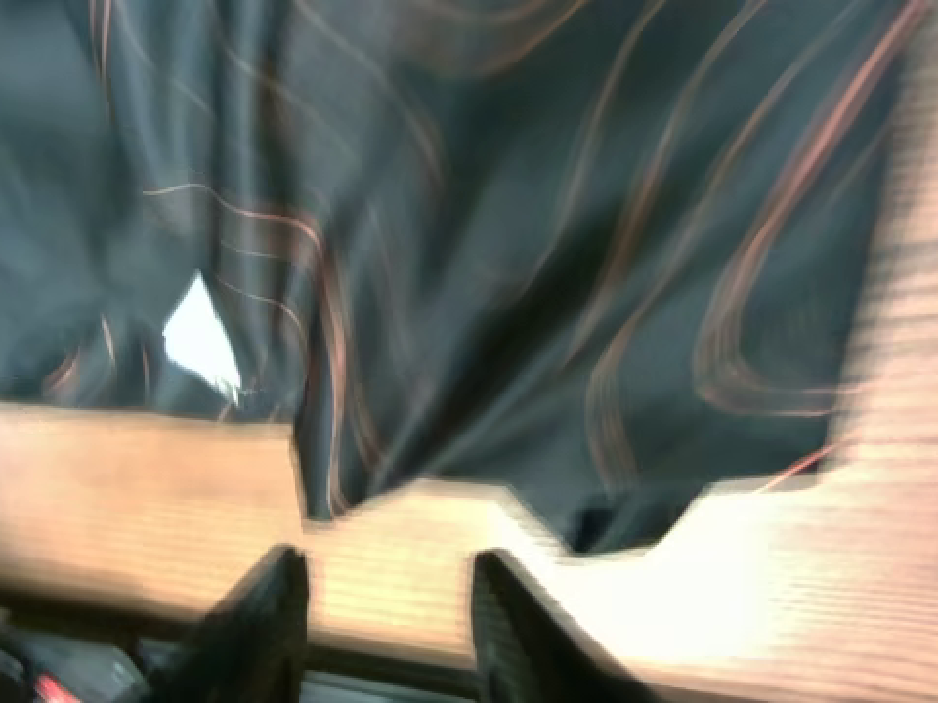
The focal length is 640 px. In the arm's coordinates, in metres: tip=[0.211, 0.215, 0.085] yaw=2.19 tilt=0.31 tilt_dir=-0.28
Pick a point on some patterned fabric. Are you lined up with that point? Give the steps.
Patterned fabric: at (512, 206)
Going straight down, the gripper lands at: (471, 294)
Gap right in the image: about 0.007 m
Gap up in the image: about 0.023 m
Image right, in the arm's axes = (cos(yaw), sin(yaw)) = (cos(2.19), sin(2.19)) = (-0.580, 0.814)
Image up, in the arm's axes = (-sin(yaw), cos(yaw)) = (-0.814, -0.580)
Move = gap right * image right + gap up * image up = 0.007 * (-0.580, 0.814) + 0.023 * (-0.814, -0.580) = (-0.023, -0.008) m
Goal = tip + move = (0.211, 0.215) + (-0.023, -0.008) = (0.188, 0.207) m
Length of the move = sqrt((-0.023)^2 + (-0.008)^2) = 0.024 m
Lined up (within 0.02 m)? 0.024 >= 0.02, so no
